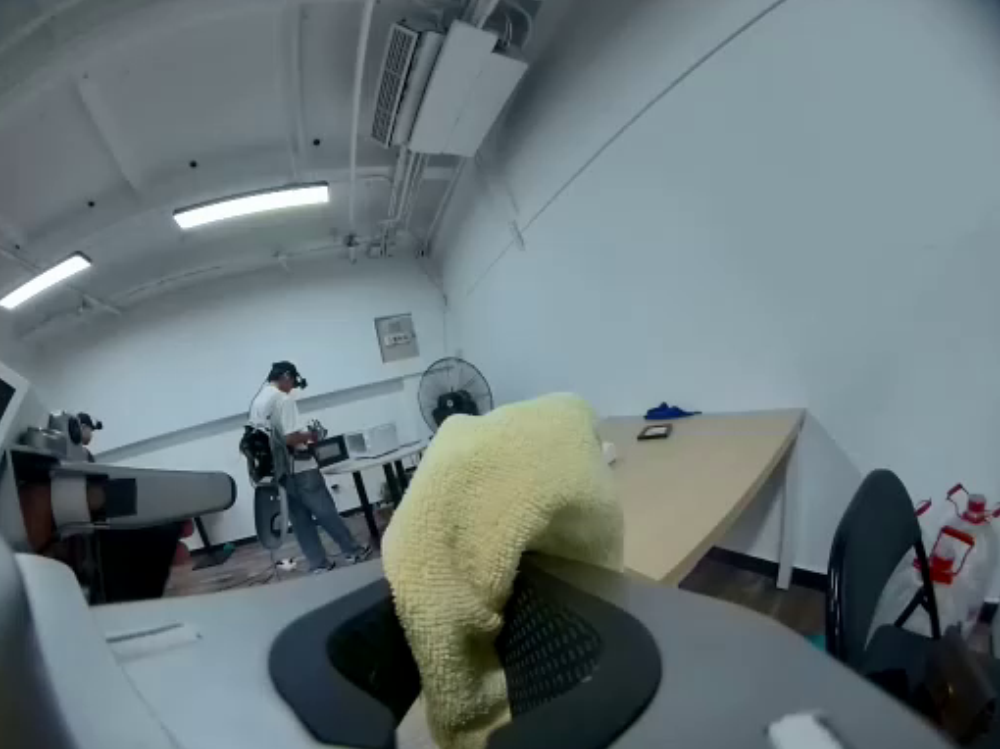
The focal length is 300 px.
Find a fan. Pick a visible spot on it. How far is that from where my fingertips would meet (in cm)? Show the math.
Where the fingertips would meet: at (457, 544), depth ≈ 10.7 cm
Fan: at (450, 389), depth ≈ 280.3 cm
Forward = object depth - fingertip depth = 280.3 - 10.7 = 269.6 cm
Right of the fingertips ≈ -24.1 cm
Down from the fingertips ≈ -20.2 cm
Total distance = sqrt(forward^2 + right^2 + down^2) = sqrt(269.6^2 + (-24.1)^2 + (-20.2)^2) = 271.4 cm
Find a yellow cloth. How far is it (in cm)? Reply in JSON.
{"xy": [516, 479], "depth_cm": 8.6}
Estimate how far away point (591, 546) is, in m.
0.097
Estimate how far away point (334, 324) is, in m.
3.200
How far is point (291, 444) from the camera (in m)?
1.933
